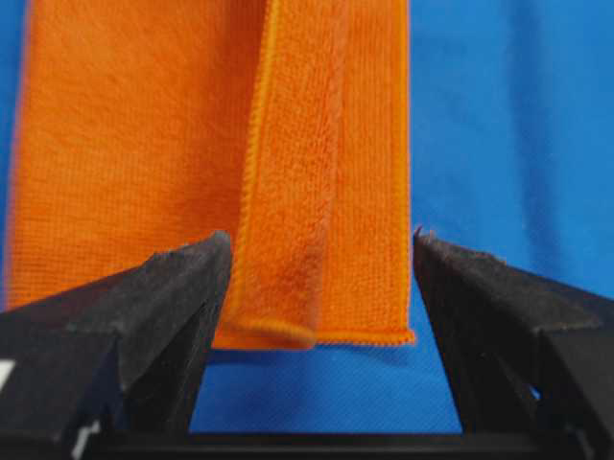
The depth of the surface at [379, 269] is 20 cm.
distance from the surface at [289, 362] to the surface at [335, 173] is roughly 6 cm
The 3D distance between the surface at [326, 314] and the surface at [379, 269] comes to 2 cm.
